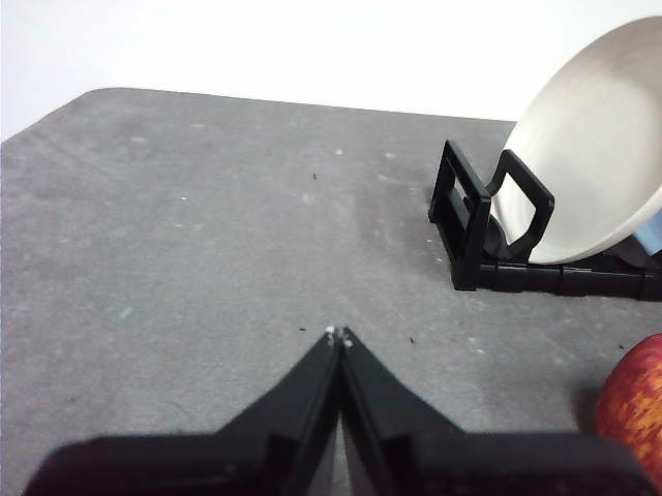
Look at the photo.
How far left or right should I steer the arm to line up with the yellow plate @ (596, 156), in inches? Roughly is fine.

right 8 in

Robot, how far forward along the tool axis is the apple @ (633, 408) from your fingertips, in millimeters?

~58 mm

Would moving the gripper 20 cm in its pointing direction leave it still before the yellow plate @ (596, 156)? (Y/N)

Y

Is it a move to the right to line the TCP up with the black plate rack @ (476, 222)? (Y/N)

Y

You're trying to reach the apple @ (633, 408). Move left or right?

right

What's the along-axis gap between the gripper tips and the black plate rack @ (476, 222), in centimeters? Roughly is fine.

~21 cm

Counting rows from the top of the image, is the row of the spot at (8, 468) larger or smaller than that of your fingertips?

larger

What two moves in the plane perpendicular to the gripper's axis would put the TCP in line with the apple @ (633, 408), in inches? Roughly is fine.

right 5 in, down 3 in

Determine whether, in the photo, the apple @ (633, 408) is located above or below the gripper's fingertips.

below

